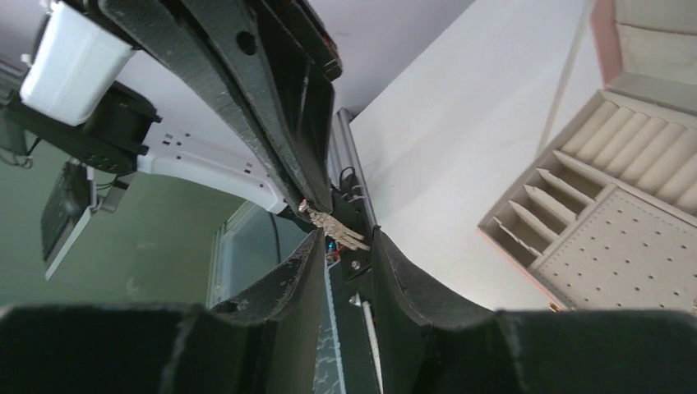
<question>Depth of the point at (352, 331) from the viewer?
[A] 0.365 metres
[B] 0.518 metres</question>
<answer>B</answer>
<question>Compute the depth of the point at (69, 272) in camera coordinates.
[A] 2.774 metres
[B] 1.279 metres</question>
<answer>B</answer>
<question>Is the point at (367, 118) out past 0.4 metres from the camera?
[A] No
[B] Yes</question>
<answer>B</answer>
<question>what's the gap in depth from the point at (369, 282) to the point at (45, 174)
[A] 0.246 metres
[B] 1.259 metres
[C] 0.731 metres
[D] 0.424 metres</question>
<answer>D</answer>
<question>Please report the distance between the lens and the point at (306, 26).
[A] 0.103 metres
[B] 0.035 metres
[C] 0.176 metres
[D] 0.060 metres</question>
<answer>C</answer>
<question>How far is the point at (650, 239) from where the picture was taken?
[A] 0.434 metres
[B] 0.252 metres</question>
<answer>B</answer>
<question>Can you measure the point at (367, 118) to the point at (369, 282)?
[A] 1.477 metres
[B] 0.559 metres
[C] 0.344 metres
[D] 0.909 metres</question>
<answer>C</answer>
